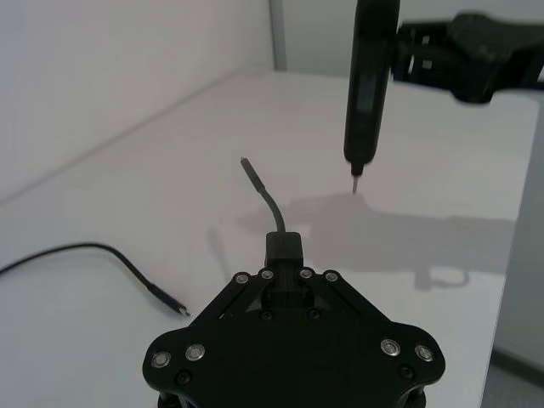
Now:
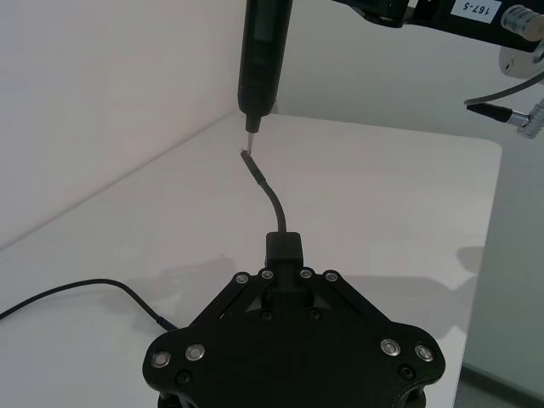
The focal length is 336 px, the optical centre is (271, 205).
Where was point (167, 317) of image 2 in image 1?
[159, 284]
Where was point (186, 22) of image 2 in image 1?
out of view
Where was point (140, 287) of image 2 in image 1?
[134, 252]
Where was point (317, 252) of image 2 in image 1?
[326, 218]
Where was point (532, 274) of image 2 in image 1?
out of view
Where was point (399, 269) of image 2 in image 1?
[417, 237]
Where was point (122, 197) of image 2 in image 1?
[120, 159]
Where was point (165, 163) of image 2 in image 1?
[167, 124]
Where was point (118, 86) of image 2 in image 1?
[114, 37]
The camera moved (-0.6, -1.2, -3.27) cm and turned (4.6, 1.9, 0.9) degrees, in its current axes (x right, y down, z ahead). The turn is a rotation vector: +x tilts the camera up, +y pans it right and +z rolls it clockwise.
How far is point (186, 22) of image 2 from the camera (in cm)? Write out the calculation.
In image 1: out of view, so can't triangulate
Depth: about 59.0 cm
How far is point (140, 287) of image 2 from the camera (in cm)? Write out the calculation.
In image 1: (134, 252)
Lens distortion: small
With the camera's turn undone = (134, 252) rotated by (-4.6, -1.9, -0.9) degrees = (120, 283)
Disparity in x = 120 - 140 = -20 px
Pixels from centre = 120 - 271 = -151 px
Depth = (focal length * move right - pixels from centre * move ahead) / disparity = (336 * (-0.6) - (-151) * (-3.27)) / (-20) = (-201.6 - 493.77) / (-20) = -695.37 / (-20) = 34.8 cm
